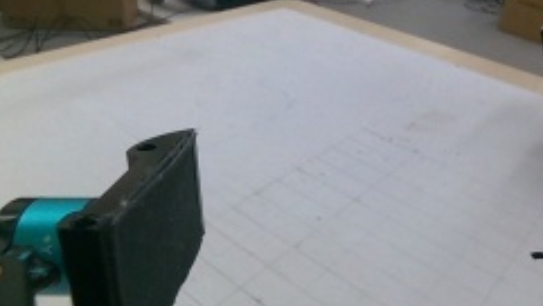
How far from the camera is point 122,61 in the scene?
0.468 m

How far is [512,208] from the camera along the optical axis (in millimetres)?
304

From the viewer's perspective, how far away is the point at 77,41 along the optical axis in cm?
219.2

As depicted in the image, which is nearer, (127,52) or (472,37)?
(127,52)

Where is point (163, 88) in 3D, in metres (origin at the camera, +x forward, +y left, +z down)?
(0.425, 0.090, -0.055)

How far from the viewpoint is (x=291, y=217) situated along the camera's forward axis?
0.954 ft

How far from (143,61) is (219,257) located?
0.880 ft

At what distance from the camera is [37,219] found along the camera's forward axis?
79 millimetres

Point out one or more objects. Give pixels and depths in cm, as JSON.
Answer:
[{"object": "gridded sheet", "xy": [323, 127], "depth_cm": 38.1}]

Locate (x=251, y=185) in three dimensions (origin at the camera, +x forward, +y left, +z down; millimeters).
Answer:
(315, 12, 20)

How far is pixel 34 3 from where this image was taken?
223.7 centimetres

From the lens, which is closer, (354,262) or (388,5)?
(354,262)

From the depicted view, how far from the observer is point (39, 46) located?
2.129 metres

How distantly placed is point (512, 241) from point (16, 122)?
34.2cm

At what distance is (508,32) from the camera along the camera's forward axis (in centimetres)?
265.8

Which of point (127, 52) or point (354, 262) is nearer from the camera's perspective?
point (354, 262)

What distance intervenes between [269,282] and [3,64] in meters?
0.377
